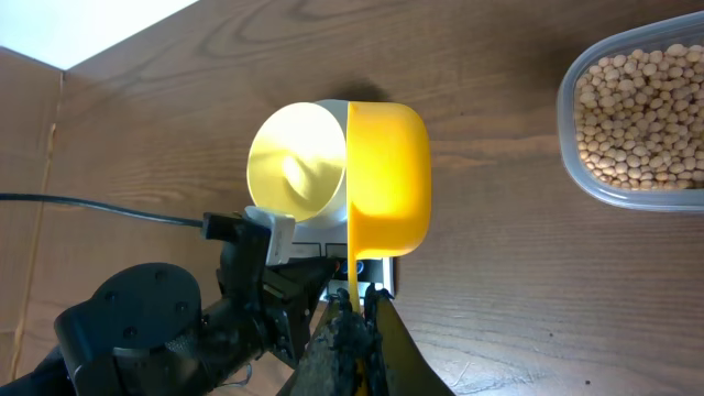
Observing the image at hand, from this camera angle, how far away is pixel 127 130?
66.8 cm

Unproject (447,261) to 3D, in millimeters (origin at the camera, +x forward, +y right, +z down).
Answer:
(340, 94, 62)

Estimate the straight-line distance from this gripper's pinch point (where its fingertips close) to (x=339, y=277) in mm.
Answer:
287

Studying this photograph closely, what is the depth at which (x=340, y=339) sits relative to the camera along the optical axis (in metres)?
0.075

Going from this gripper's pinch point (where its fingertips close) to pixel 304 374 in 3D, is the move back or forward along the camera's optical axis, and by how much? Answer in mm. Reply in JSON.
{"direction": "back", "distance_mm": 33}

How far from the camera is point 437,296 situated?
34.0cm

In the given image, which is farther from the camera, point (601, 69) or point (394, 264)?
point (394, 264)

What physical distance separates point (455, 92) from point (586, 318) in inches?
9.09

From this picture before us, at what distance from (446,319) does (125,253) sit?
550 millimetres

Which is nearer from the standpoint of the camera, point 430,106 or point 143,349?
point 143,349

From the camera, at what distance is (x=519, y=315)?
303 mm

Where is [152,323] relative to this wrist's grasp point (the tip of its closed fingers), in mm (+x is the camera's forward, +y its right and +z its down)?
(98, -107, 35)

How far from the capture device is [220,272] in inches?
12.38

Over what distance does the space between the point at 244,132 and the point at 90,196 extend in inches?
16.60

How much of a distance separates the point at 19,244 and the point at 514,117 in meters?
0.999

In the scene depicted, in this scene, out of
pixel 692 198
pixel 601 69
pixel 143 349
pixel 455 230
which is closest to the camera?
pixel 143 349

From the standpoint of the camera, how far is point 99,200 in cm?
68.1

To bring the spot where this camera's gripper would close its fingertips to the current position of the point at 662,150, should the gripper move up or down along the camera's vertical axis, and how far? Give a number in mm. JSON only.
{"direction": "up", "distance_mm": 64}

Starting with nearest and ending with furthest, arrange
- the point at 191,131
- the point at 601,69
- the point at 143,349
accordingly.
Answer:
the point at 143,349 → the point at 601,69 → the point at 191,131

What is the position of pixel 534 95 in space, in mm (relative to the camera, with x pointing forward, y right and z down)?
(323, 169, -92)

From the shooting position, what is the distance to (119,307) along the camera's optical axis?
0.639 feet

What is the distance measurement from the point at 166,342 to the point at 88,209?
2.165 feet

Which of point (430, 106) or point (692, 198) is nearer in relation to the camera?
point (692, 198)

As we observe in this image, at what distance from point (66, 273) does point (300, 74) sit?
63.6 cm

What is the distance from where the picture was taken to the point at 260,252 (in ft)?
0.912

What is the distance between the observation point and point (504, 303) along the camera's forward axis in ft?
1.018

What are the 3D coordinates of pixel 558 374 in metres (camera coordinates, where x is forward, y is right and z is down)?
(0.283, 0.168, 0.143)
